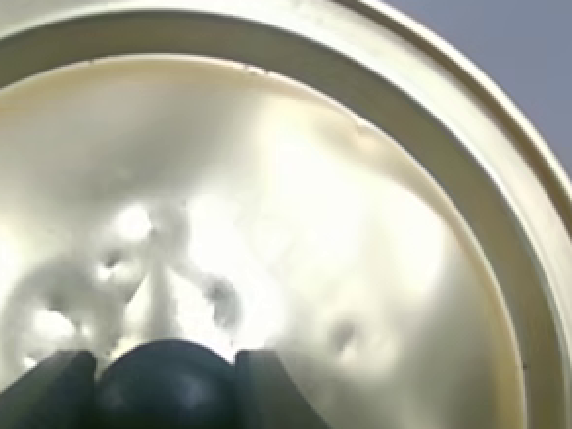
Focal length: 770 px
How much greater is the camera distance to the point at column 433, row 24 than to the point at column 46, row 253?
a: 14.2 inches
b: 6.6 inches
Answer: b: 6.6 inches
Distance from the point at column 400, row 124 to the point at column 46, row 253?
a: 1.1 inches
b: 0.6 inches
c: 3.2 inches
d: 1.9 inches
Answer: c: 3.2 inches
Estimate the distance between the camera and the point at column 51, row 216.
a: 6.2 inches
b: 13.2 inches
Answer: a: 6.2 inches
Estimate, in the real 3D scene, the distance from the point at column 414, row 224 to the point at column 87, row 206.
a: 5.5 inches
b: 10.9 inches
c: 2.8 inches
Answer: c: 2.8 inches
